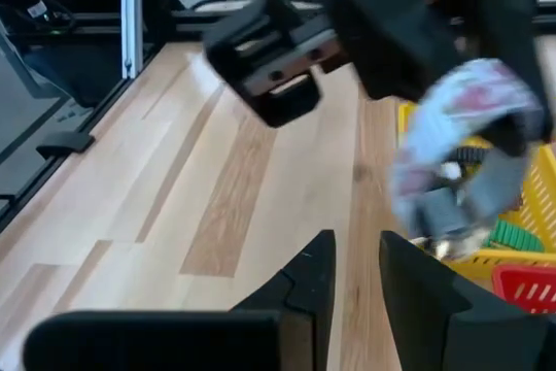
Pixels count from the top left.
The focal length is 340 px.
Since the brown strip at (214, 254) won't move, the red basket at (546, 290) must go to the left in the image to meet it.
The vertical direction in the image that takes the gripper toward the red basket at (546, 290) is down.
